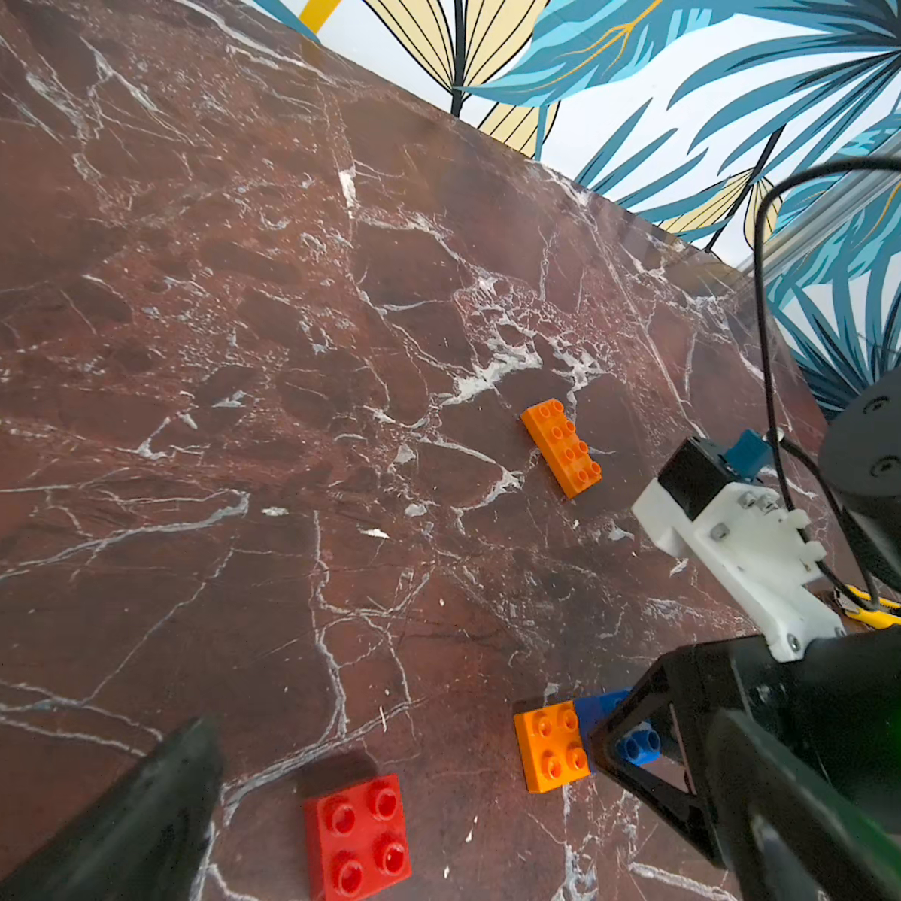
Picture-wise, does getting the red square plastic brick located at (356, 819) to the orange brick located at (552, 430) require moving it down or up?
up

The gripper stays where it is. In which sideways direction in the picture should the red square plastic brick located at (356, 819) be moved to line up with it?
right

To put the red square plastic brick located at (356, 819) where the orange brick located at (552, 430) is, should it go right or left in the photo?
right

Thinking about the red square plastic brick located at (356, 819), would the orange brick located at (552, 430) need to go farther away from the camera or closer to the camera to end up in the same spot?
closer

